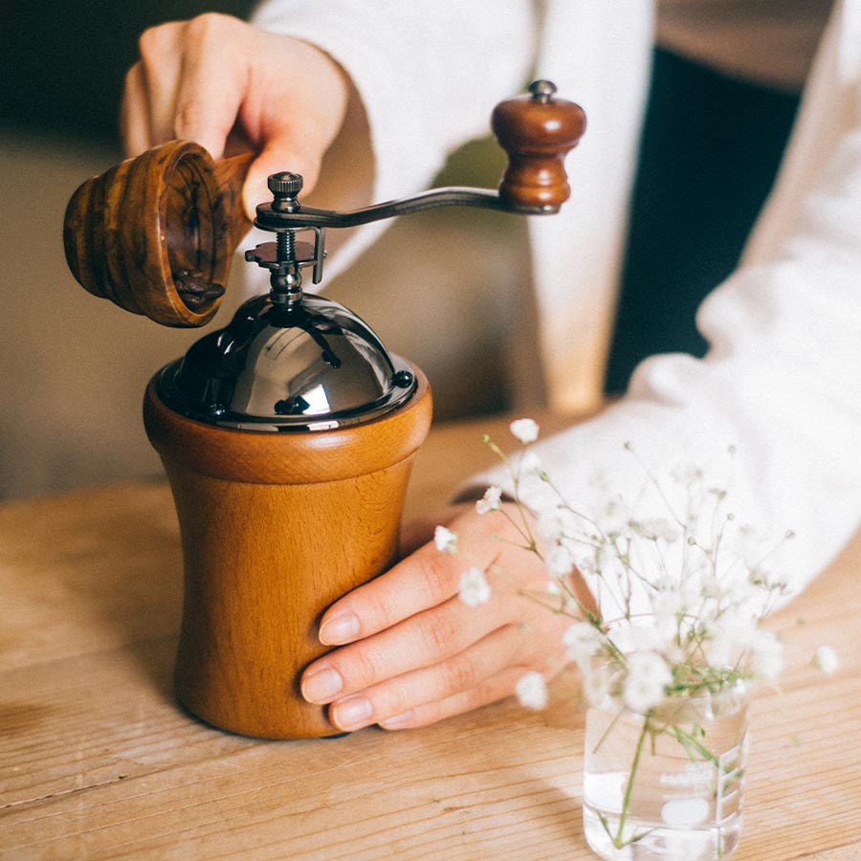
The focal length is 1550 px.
At full length, the wooden grinder body at 275,550 measures close to 13.1 cm.
Taking depth into account, the wooden grinder body at 275,550 and the chrome dome lid at 287,369 are 5.9 cm apart.
End to end, the chrome dome lid at 287,369 spans about 7.8 cm.
Judging by eye, the chrome dome lid at 287,369 is 48.1 cm from the camera.
